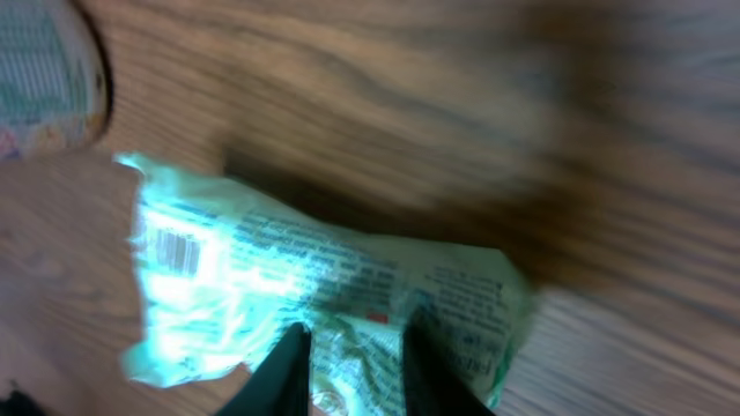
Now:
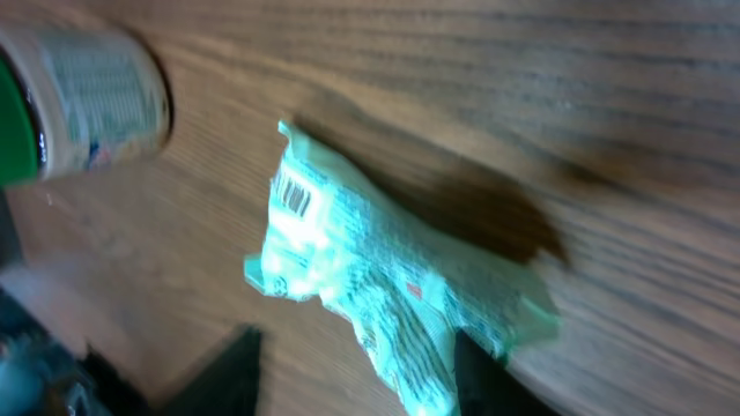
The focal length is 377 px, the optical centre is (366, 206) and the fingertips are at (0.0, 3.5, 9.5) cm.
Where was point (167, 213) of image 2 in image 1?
[106, 220]
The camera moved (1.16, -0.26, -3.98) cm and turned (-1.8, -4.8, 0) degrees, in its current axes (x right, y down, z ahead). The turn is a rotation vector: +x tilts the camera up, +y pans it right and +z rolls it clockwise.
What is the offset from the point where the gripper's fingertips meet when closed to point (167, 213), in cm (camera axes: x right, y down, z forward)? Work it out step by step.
Same point in image 1: (106, 220)
Lens distortion: small
With the camera's turn undone = (106, 220) rotated by (1.8, 4.8, 0) degrees = (150, 208)
Parallax in x = 150 - 167 = -17 px
Pixels from centre = 150 - 366 = -216 px
Depth = (focal length × move right - pixels from centre × move ahead) / parallax = (377 × 1.16 - (-216) × (-3.98)) / (-17) = (437.32 - 859.68) / (-17) = -422.36 / (-17) = 24.8 cm
Right of the camera ≈ -13.2 cm
Down from the camera ≈ 0.4 cm
Offset = (right, down, depth) - fingertips = (-13.2, 0.4, 24.8) - (0.0, 3.5, 9.5) = (-13.2, -3.1, 15.3) cm
Between the fingers? no
